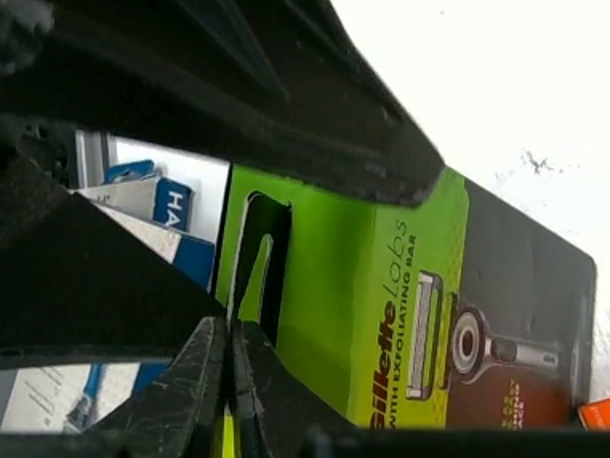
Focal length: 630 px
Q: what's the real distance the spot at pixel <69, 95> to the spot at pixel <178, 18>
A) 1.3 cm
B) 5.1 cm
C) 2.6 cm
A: C)
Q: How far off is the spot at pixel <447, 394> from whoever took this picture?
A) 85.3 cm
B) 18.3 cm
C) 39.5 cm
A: B)
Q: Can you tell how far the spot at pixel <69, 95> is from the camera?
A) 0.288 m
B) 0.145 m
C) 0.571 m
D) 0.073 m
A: D)
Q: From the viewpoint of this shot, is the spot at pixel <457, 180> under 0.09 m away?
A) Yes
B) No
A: B)
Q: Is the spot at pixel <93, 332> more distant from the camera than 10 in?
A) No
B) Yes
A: A)
